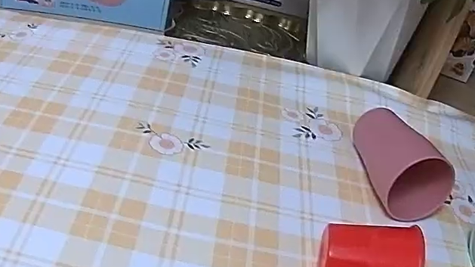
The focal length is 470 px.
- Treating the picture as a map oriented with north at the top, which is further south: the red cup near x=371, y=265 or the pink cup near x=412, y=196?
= the red cup
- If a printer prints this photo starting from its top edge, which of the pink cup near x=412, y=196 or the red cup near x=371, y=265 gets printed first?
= the pink cup
